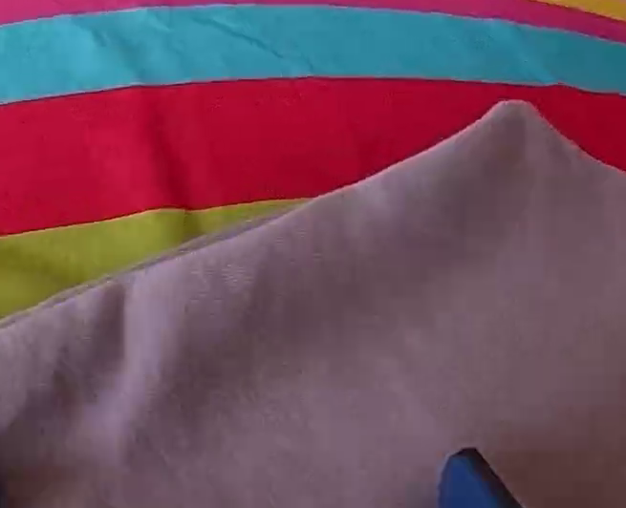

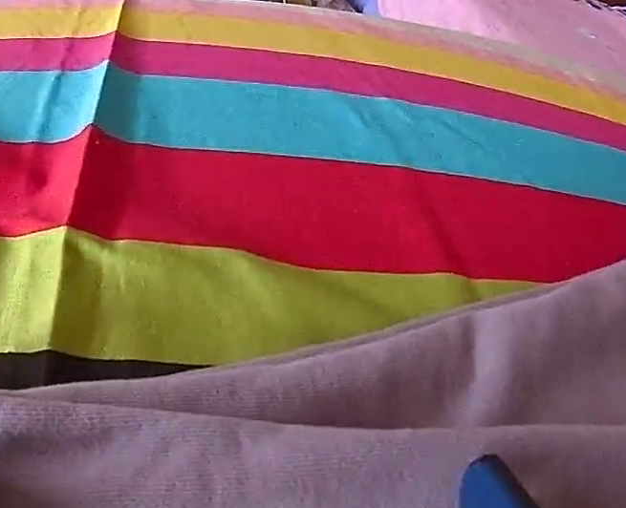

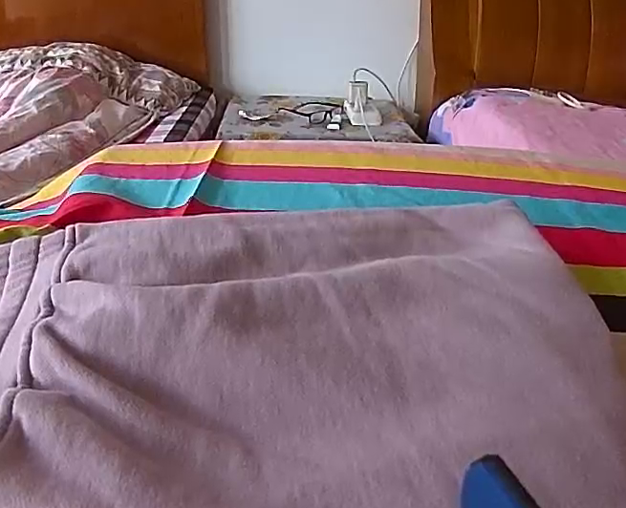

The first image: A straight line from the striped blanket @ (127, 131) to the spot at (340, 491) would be 0.143 m long.
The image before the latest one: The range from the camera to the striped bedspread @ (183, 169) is 0.231 m.
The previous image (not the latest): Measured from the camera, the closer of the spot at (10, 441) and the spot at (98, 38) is the spot at (10, 441).
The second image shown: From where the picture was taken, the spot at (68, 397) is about 0.118 m away.
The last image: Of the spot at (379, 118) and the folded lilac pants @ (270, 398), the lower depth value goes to the folded lilac pants @ (270, 398).
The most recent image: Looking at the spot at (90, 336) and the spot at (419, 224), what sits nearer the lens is the spot at (90, 336).
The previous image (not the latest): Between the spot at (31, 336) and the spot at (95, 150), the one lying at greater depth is the spot at (95, 150).
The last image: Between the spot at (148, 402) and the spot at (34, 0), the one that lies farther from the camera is the spot at (34, 0).
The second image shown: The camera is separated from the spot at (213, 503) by 0.108 m.
